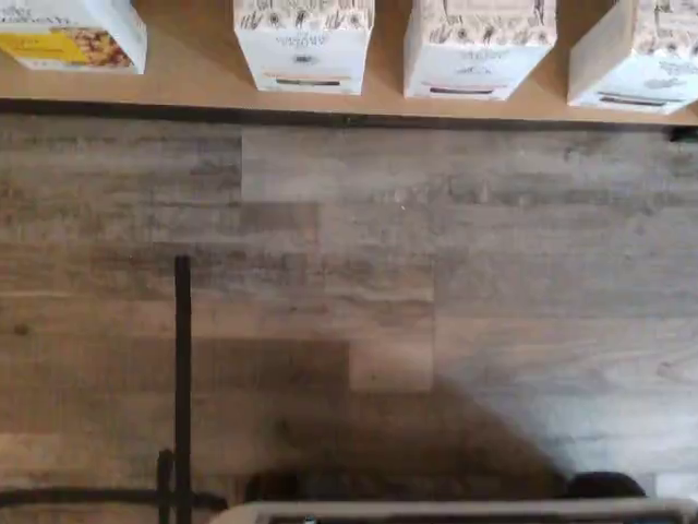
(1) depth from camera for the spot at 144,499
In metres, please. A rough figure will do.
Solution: 0.82 m
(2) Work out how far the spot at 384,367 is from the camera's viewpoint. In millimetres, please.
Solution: 834 mm
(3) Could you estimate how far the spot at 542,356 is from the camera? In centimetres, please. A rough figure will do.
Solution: 84 cm
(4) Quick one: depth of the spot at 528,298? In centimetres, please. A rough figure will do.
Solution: 84 cm
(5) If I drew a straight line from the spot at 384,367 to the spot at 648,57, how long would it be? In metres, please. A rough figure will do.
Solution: 0.45 m
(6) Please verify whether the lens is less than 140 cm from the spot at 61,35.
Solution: Yes
